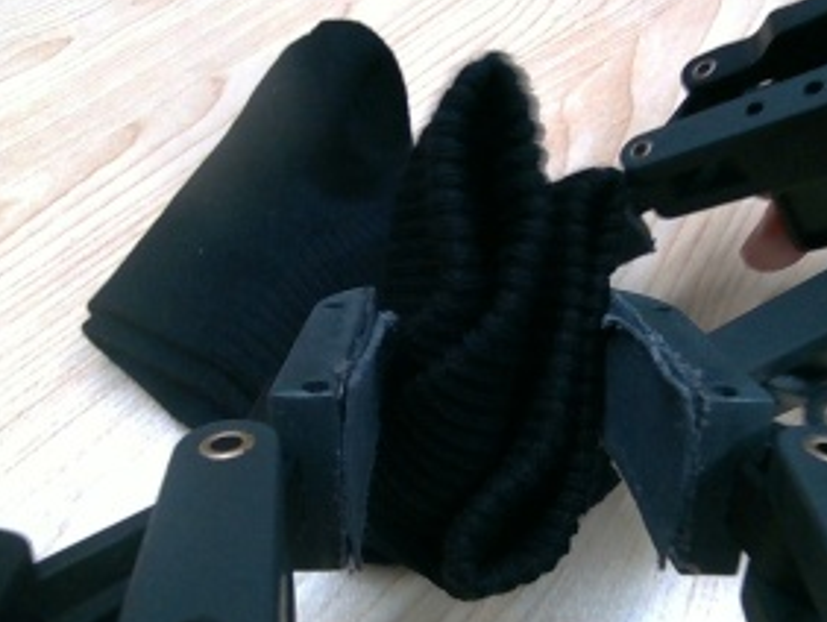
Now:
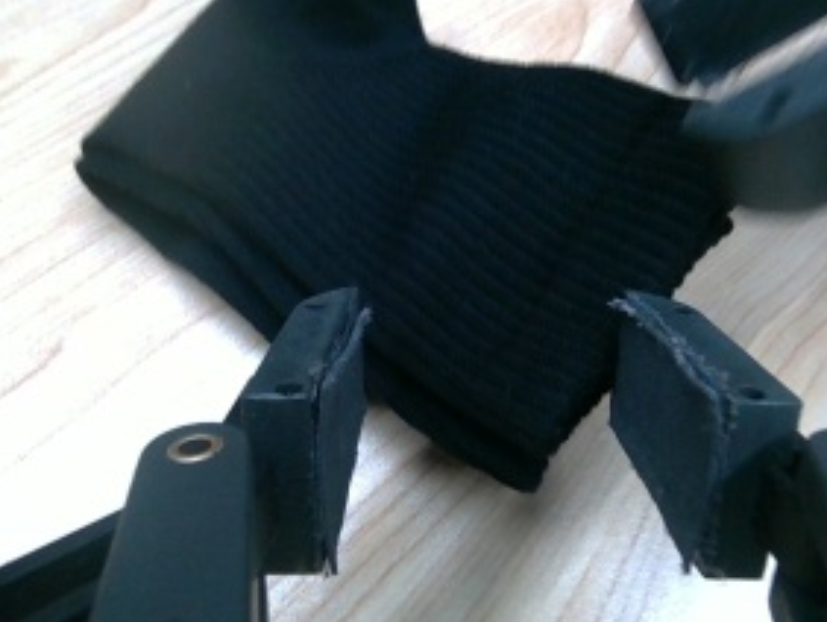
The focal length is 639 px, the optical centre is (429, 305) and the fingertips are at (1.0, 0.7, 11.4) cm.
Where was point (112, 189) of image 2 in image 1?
[123, 355]
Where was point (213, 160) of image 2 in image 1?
[229, 332]
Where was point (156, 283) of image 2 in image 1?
[164, 444]
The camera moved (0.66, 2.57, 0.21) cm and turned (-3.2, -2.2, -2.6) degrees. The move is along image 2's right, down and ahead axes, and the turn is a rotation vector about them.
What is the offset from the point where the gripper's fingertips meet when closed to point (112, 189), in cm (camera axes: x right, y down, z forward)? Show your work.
Same point in image 1: (123, 355)
Lens distortion: small
Corrected for the turn = (123, 355) rotated by (3.2, 2.2, 2.6) degrees = (152, 306)
Parallax in y = 306 - 189 = 117 px
Pixels from centre = 306 - 305 = 1 px
Depth = (focal length * move down - pixels from centre * move ahead) / parallax = (639 * 2.57 - 1 * 0.21) / 117 = (1642.23 - 0.21) / 117 = 1642.02 / 117 = 14.0 cm
Right of the camera = (x - centre x) * depth / focal length = (112 - 429) * 14.0 / 639 = -6.9 cm
Down from the camera = (y - centre y) * depth / focal length = (189 - 305) * 14.0 / 639 = -2.5 cm
From the fingertips = (right, down, depth) - fingertips = (-6.9, -2.5, 14.0) - (1.0, 0.7, 11.4) = (-7.9, -3.2, 2.6) cm
If I closed now, would that point be between the fingertips? no
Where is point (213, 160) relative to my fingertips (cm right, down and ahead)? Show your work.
Same point in image 1: (229, 332)
Lens distortion: small
Corrected for the turn = (229, 332) rotated by (3.2, 2.2, 2.6) degrees = (256, 288)
Parallax in y = 288 - 160 = 128 px
Pixels from centre = 288 - 305 = -17 px
Depth = (focal length * move down - pixels from centre * move ahead) / parallax = (639 * 2.57 - (-17) * 0.21) / 128 = (1642.23 - (-3.57)) / 128 = 1645.8 / 128 = 12.9 cm
Right of the camera = (x - centre x) * depth / focal length = (213 - 429) * 12.9 / 639 = -4.4 cm
Down from the camera = (y - centre y) * depth / focal length = (160 - 305) * 12.9 / 639 = -2.9 cm
From the fingertips = (right, down, depth) - fingertips = (-4.4, -2.9, 12.9) - (1.0, 0.7, 11.4) = (-5.4, -3.6, 1.5) cm
If I closed now, would that point be between the fingertips? no
